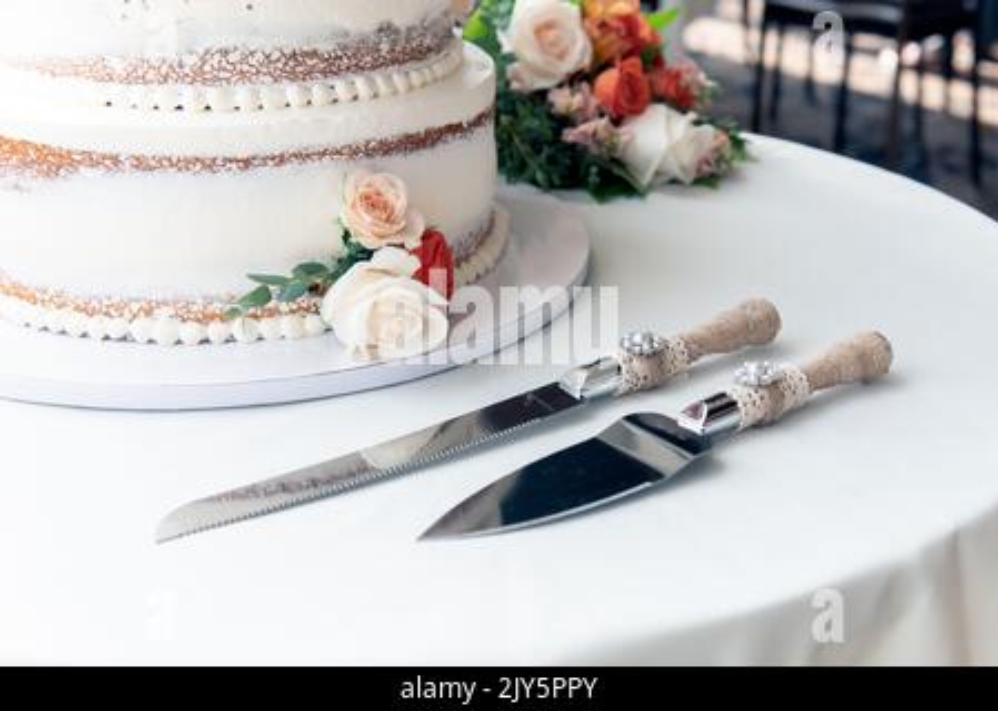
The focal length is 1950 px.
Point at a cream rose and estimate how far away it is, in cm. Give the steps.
Pixel: (385, 307)
Edge pixels: (330, 289), (447, 327)
Apparent size = sqrt((447 - 330)**2 + (327 - 289)**2) = 123 px
Physical size ~ 6.0 cm
Distance = focal length * physical size / apparent size = 1950 * 6.0 / 123 = 95.1 cm
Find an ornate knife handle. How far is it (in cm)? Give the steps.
Pixel: (674, 352)
Edge pixels: (567, 389), (779, 314)
Apparent size = sqrt((779 - 567)**2 + (389 - 314)**2) = 225 px
Physical size ~ 11.0 cm
Distance = focal length * physical size / apparent size = 1950 * 11.0 / 225 = 95.3 cm
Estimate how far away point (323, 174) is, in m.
0.970
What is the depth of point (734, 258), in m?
1.136
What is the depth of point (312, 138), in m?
0.958
